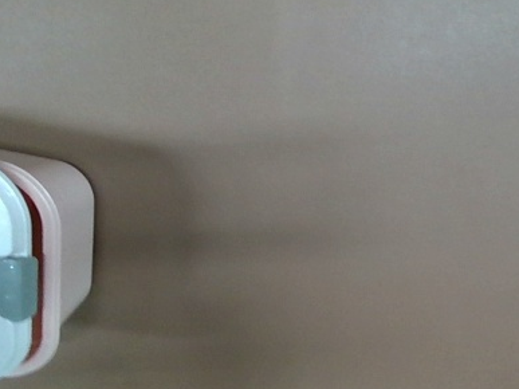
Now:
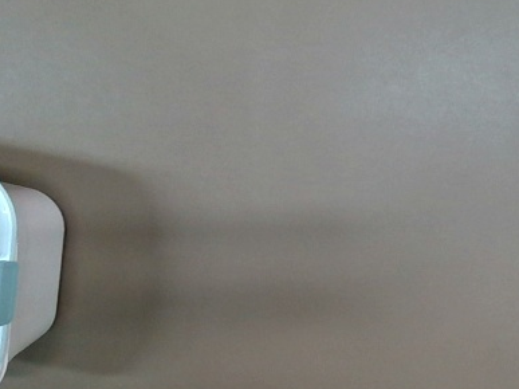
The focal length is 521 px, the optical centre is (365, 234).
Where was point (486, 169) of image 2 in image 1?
[510, 131]
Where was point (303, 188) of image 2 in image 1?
[331, 153]
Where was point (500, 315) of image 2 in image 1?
out of view
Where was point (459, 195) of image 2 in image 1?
[484, 156]
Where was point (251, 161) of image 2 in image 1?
[278, 127]
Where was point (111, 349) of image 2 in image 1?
[147, 312]
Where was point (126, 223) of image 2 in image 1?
[155, 191]
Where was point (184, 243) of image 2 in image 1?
[213, 209]
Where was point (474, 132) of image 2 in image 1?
[500, 93]
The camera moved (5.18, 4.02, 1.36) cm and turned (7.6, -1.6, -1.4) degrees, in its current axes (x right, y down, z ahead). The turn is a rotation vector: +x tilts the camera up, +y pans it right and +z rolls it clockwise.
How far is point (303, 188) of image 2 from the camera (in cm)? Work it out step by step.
Match in image 1: (331, 153)
Lens distortion: small
Corrected for the turn = (331, 153) rotated by (-7.6, 1.6, 1.4) degrees = (347, 222)
Shift in x = 347 - 303 = 44 px
Pixels from centre = 347 - 365 = -18 px
Depth = (focal length * move right - pixels from centre * move ahead) / shift = (521 * 5.18 - (-18) * 1.36) / 44 = (2698.78 - (-24.48)) / 44 = 2723.26 / 44 = 61.9 cm
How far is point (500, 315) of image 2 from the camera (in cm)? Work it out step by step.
Match in image 1: out of view, so can't triangulate
Estimated depth ≈ 65.3 cm
